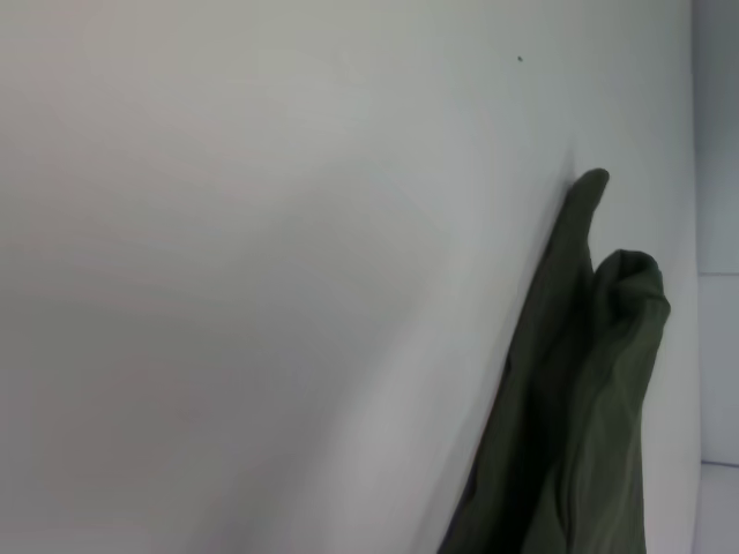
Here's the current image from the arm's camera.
- Tell me the distance between the camera and the surface at [477, 233].
A. 217 millimetres
B. 48 millimetres
C. 132 millimetres
D. 80 millimetres
- A. 217 millimetres
- Tell me the distance between the camera and the surface at [91, 40].
A. 89 millimetres
B. 173 millimetres
- A. 89 millimetres
- Tell me the distance between the camera and the surface at [597, 222].
A. 268 millimetres
B. 188 millimetres
C. 131 millimetres
D. 382 millimetres
- D. 382 millimetres
- Tell me the distance between the camera and the surface at [154, 32].
A. 198 millimetres
B. 97 millimetres
C. 48 millimetres
D. 24 millimetres
- B. 97 millimetres
